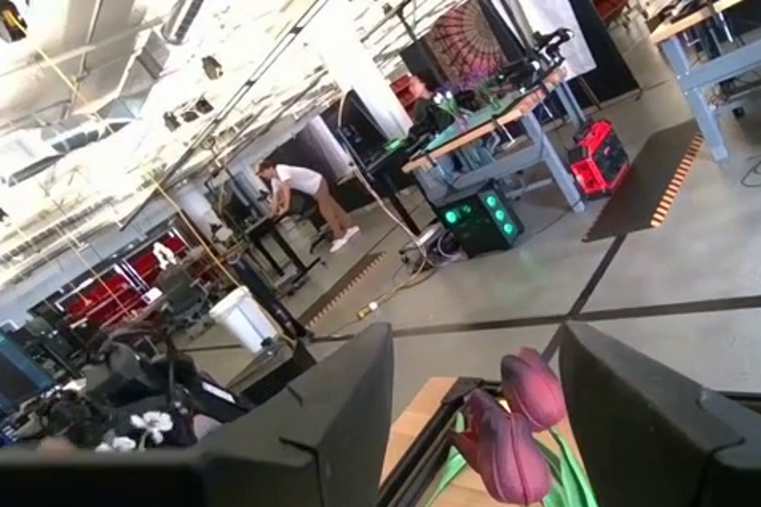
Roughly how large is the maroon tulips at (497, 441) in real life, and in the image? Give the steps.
Real size ≈ 6.8 cm
Endpoints: (466, 396), (539, 501)
Size in the image = sqrt((539 - 466)^2 + (501 - 396)^2) = 128 px
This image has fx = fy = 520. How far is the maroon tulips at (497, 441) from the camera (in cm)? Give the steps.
Depth = focal length * real size / size in the image = 520 * 6.8 / 128 = 27.6 cm
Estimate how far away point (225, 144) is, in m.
5.26
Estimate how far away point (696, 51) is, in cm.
283.2
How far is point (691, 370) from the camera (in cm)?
180.1
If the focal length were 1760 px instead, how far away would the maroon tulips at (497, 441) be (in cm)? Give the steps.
Depth = focal length * real size / size in the image = 1760 * 6.8 / 128 = 93.5 cm
